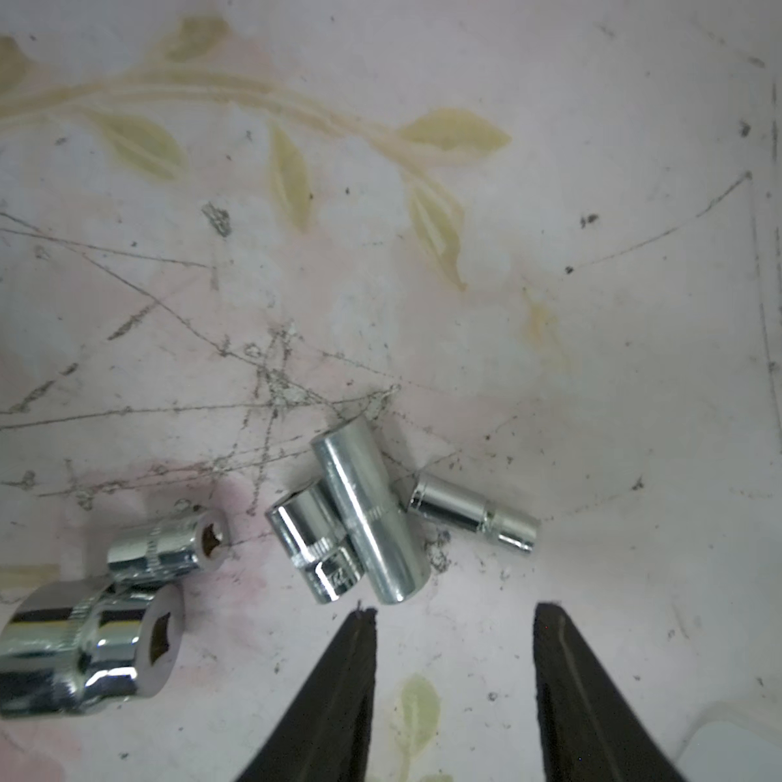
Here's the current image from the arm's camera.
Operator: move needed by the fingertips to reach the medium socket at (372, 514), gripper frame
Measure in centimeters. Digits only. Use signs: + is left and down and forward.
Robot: +2.2, -0.5, +2.8
